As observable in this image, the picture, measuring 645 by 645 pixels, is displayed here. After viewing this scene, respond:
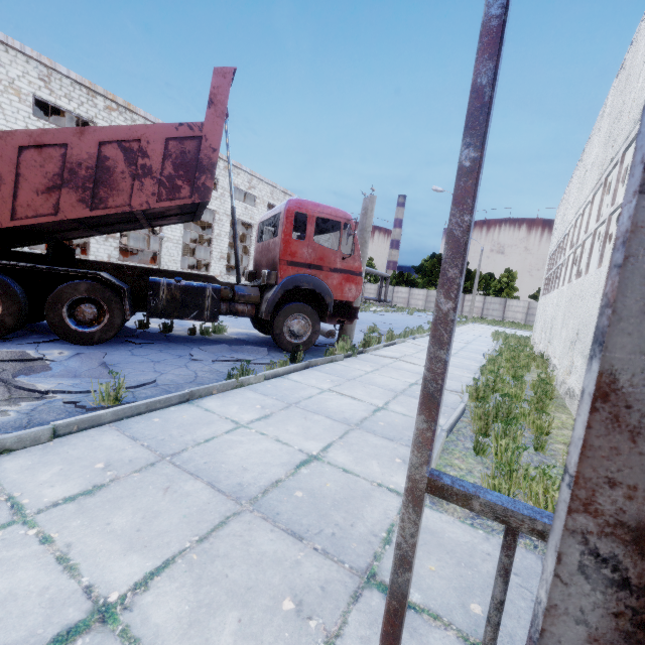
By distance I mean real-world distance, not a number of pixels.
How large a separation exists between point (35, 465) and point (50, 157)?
544cm

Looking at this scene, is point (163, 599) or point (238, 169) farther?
point (238, 169)

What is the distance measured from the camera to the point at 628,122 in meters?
6.05

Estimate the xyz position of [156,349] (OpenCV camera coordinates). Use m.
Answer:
(-3.54, 0.57, 6.89)

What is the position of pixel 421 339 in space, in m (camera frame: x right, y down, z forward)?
(4.60, 0.77, 14.95)

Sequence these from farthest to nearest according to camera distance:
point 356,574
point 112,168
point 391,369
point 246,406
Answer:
point 391,369, point 112,168, point 246,406, point 356,574

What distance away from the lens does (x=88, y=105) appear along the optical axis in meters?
18.1

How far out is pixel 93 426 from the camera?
11.0 ft

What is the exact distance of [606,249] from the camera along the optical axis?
6.42 m

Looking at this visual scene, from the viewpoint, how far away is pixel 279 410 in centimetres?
443

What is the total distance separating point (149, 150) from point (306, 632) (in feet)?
23.8

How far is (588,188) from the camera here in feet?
30.0

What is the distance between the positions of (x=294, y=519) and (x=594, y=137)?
43.8 ft

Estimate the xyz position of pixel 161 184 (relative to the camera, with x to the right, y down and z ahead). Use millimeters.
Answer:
(-3121, -2671, 6262)

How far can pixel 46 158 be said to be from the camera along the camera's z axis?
18.1ft

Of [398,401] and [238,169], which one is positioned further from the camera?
[238,169]

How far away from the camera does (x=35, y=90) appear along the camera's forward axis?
635 inches

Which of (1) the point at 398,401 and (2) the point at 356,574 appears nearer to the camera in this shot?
(2) the point at 356,574

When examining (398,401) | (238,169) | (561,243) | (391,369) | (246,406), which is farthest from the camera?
(238,169)

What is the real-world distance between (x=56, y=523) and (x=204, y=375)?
11.4 ft

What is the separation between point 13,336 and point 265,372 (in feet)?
16.8

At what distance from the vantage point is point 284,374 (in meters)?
6.16

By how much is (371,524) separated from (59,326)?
6.57 metres
